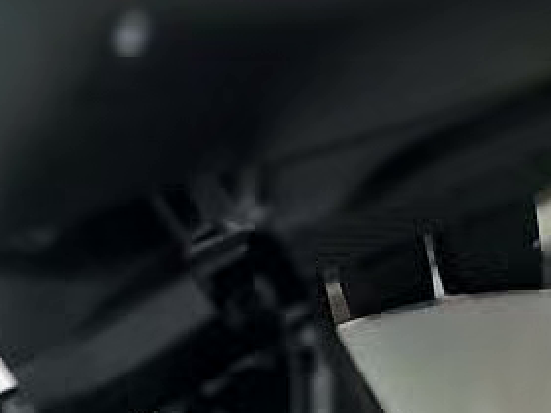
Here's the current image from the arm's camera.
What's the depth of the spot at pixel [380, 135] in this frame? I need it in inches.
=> 2.8 in
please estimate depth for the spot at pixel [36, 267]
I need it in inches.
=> 2.6 in
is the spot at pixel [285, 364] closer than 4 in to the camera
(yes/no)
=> Yes
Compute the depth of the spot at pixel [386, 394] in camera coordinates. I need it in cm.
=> 10.9 cm
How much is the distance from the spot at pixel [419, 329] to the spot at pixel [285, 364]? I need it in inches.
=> 2.2 in
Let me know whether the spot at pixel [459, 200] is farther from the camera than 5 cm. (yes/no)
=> Yes
